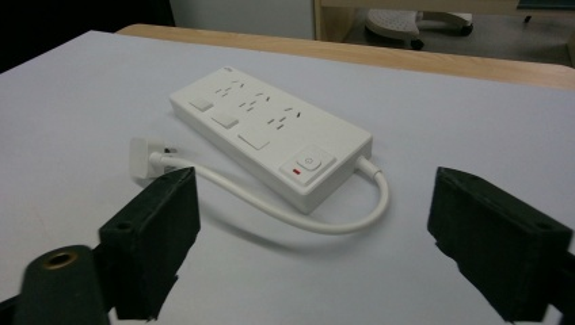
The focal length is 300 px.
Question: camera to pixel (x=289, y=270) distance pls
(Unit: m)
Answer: 0.198 m

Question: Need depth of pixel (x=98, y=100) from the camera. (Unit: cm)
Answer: 38.7 cm

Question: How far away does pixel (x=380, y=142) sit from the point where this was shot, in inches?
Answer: 10.8 in

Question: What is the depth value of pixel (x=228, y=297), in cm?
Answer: 18.9 cm

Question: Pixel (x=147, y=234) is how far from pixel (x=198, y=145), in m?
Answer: 0.243 m

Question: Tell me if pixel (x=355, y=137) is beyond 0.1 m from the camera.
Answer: yes

